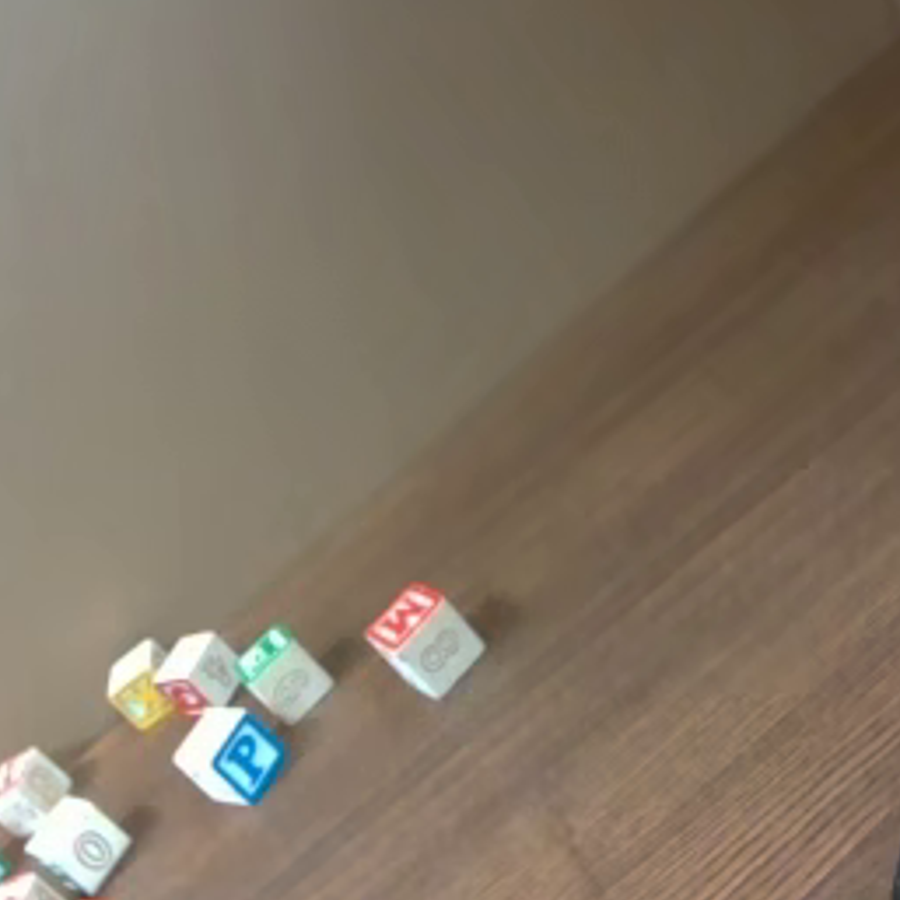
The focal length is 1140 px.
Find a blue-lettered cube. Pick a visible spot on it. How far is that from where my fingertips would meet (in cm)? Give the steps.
Where the fingertips would meet: pixel (347, 841), depth ≈ 9.5 cm
Blue-lettered cube: pixel (232, 747), depth ≈ 49.0 cm
Ahead = object depth - fingertip depth = 49.0 - 9.5 = 39.5 cm
Right of the fingertips ≈ -5.0 cm
Down from the fingertips ≈ 10.5 cm
Straight-line distance = sqrt(ahead^2 + right^2 + down^2) = sqrt(39.5^2 + (-5.0)^2 + 10.5^2) = 41.2 cm
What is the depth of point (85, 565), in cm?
62.3
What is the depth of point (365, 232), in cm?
62.1
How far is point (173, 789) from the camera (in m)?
0.539
